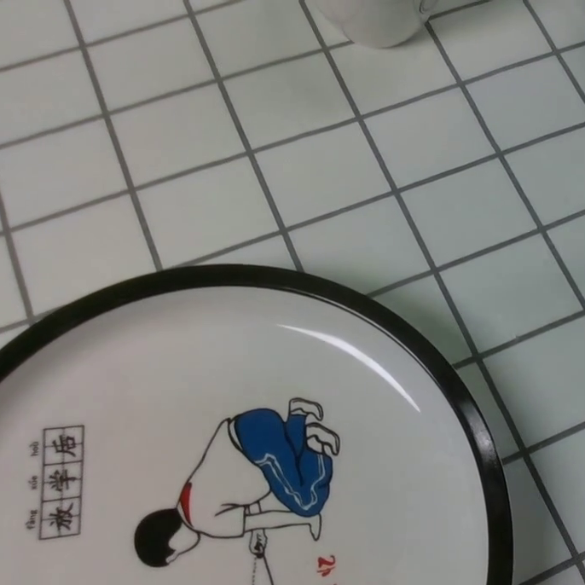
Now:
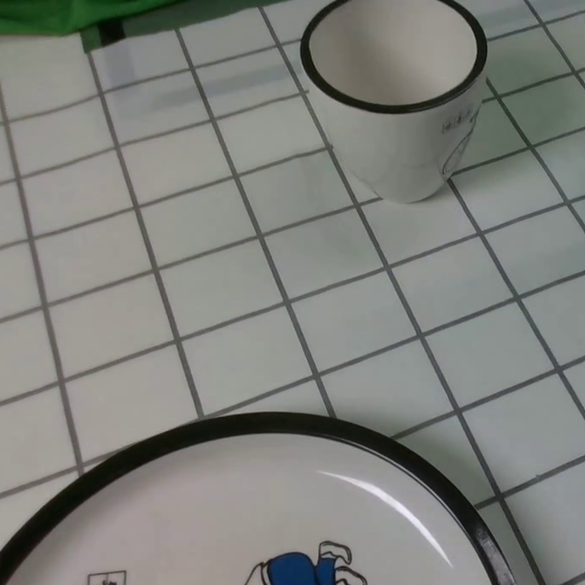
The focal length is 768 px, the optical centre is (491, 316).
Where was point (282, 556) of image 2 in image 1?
[250, 412]
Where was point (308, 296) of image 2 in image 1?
[272, 146]
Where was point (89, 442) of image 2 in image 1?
[39, 294]
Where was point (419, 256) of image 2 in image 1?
[394, 106]
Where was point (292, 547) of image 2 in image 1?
[261, 403]
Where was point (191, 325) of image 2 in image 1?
[146, 174]
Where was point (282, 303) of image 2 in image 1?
[244, 153]
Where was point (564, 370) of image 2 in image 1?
[547, 230]
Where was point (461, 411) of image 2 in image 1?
[438, 270]
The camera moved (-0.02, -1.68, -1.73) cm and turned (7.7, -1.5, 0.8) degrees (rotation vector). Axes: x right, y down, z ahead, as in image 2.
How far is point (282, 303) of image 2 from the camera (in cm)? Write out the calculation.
Match in image 1: (244, 153)
Lens distortion: small
Corrected for the turn = (244, 153) rotated by (-7.7, 1.5, -0.8) degrees = (269, 263)
Disparity in y = 263 - 303 = -40 px
Pixels from centre = 263 - 316 = -53 px
Depth = (focal length × move down - pixels from centre × move ahead) / disparity = (768 × (-1.68) - (-53) × (-1.73)) / (-40) = (-1290.24 - 91.69) / (-40) = -1381.93 / (-40) = 34.5 cm
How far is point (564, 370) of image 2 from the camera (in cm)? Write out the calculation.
Match in image 1: (547, 230)
Lens distortion: small
Corrected for the turn = (547, 230) rotated by (-7.7, 1.5, -0.8) degrees = (566, 333)
Disparity in y = 333 - 370 = -37 px
Pixels from centre = 333 - 316 = 17 px
Depth = (focal length × move down - pixels from centre × move ahead) / disparity = (768 × (-1.68) - 17 × (-1.73)) / (-37) = (-1290.24 - (-29.41)) / (-37) = -1260.83 / (-37) = 34.1 cm
